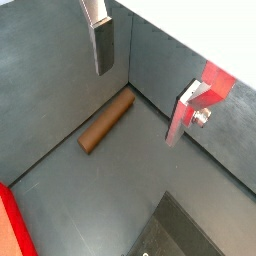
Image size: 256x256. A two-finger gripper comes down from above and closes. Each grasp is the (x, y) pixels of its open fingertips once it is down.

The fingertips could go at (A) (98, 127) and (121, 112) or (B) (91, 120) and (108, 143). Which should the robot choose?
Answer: B

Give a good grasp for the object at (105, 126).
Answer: [[99, 112], [121, 127]]

